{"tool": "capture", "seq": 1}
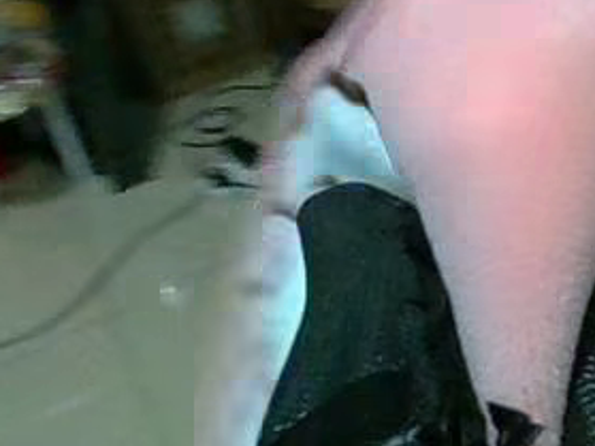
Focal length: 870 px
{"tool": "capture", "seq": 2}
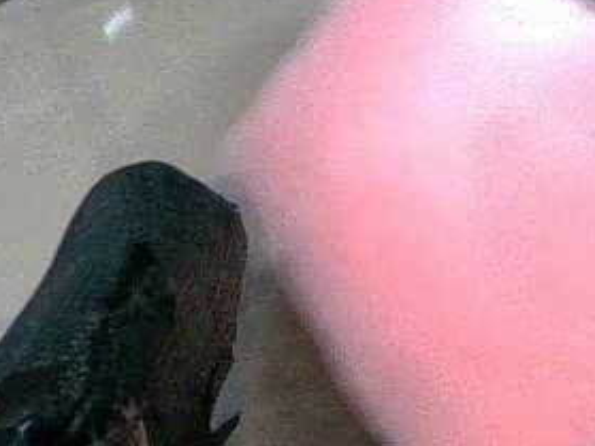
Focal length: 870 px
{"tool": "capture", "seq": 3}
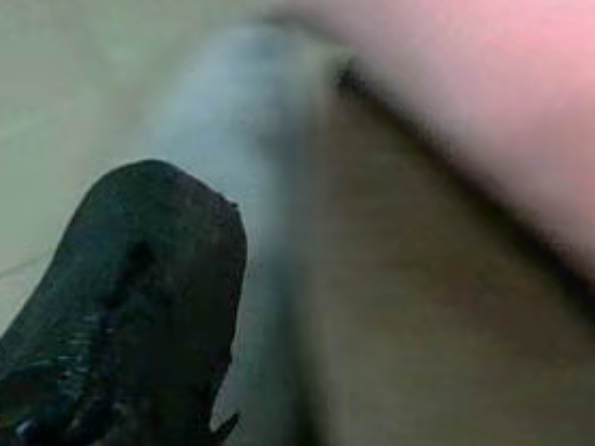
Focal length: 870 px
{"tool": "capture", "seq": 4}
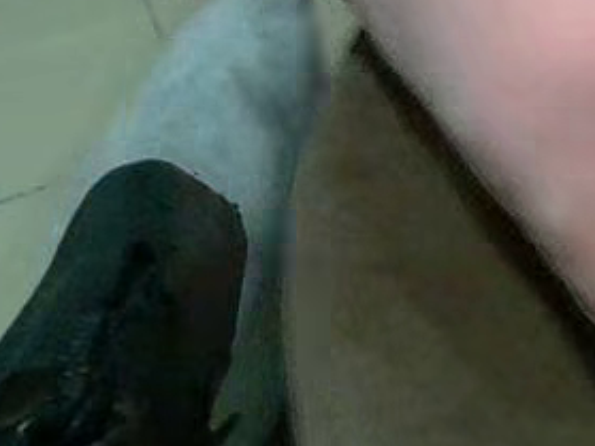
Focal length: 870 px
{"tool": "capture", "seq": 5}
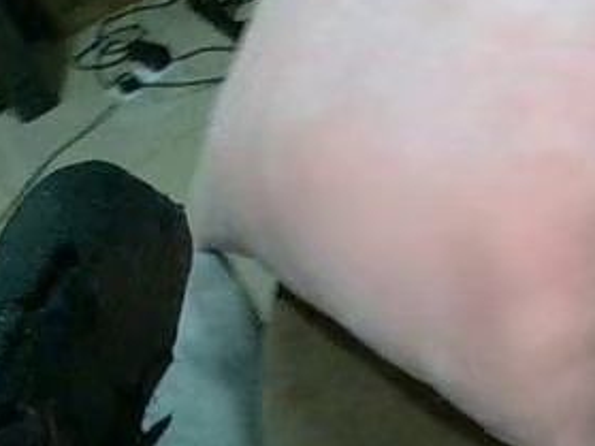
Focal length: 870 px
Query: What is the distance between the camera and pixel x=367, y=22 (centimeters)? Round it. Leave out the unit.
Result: 45
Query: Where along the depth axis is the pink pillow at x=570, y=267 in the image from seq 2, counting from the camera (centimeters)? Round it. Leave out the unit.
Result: 39
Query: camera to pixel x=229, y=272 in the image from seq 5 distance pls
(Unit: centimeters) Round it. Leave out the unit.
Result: 64
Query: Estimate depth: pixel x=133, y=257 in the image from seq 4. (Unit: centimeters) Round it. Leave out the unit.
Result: 8
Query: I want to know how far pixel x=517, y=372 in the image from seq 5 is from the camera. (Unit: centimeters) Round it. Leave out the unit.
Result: 34
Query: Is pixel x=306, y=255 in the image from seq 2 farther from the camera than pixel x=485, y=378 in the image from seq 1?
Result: yes
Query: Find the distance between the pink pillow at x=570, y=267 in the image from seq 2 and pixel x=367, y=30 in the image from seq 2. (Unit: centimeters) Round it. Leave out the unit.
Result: 21
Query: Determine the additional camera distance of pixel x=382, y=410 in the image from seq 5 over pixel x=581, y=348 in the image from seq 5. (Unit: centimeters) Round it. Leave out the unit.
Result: 14
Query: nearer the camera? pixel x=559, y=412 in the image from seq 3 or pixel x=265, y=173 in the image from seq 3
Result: pixel x=559, y=412 in the image from seq 3
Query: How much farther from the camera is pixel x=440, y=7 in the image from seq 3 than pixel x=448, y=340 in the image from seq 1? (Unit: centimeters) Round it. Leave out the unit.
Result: 33
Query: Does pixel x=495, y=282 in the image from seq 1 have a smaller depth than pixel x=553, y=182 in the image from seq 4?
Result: yes
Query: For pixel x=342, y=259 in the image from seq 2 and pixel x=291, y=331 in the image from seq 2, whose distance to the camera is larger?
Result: pixel x=291, y=331 in the image from seq 2
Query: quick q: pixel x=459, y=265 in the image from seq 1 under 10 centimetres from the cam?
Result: yes
